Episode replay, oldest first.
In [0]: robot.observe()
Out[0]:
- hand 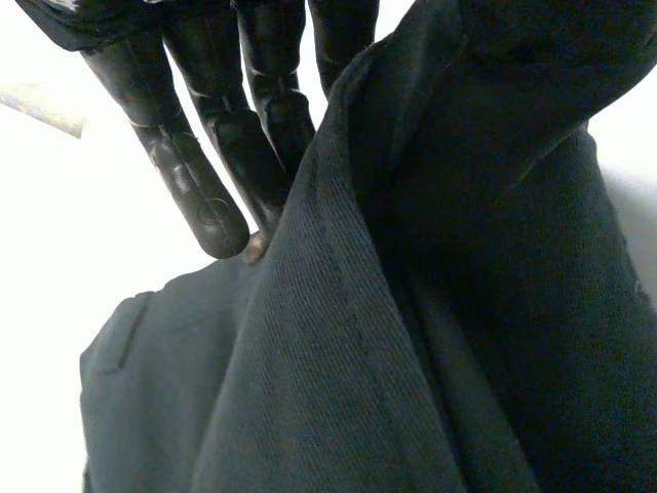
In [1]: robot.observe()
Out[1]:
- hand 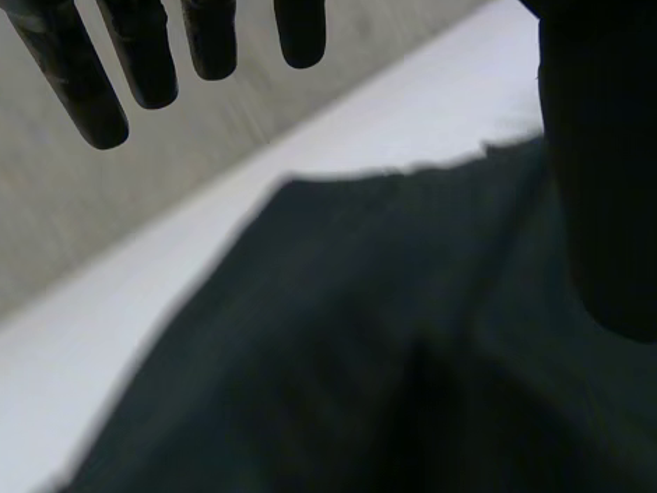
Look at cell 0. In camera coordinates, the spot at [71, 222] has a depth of 50.3 centimeters.
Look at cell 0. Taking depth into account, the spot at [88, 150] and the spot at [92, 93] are 12.4 centimeters apart.
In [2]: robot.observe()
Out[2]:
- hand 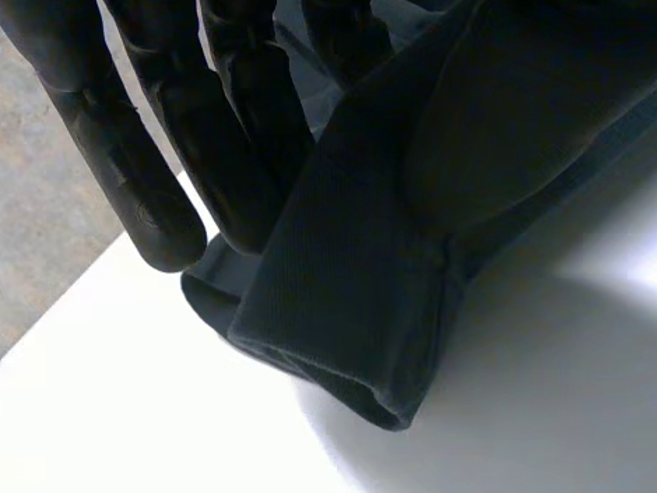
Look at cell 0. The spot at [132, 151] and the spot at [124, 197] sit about 6.1 centimeters from each other.
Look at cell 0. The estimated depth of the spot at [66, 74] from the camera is 62.0 centimeters.
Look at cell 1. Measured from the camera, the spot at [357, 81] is 81.6 centimeters away.
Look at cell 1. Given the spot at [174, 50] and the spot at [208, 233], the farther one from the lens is the spot at [174, 50].
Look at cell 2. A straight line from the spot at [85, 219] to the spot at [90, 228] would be 1.1 centimeters long.
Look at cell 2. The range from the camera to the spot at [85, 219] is 64.1 centimeters.
